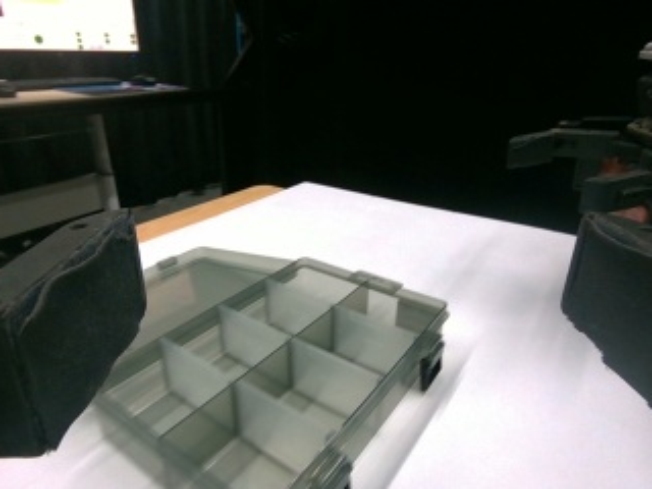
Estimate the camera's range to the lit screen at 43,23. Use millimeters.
around 1428 millimeters
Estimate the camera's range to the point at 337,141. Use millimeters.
around 1273 millimeters
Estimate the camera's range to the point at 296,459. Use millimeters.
around 227 millimeters
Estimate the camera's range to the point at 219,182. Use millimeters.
around 2795 millimeters
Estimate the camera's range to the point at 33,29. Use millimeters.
around 1414 millimeters
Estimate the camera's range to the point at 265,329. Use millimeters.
around 286 millimeters
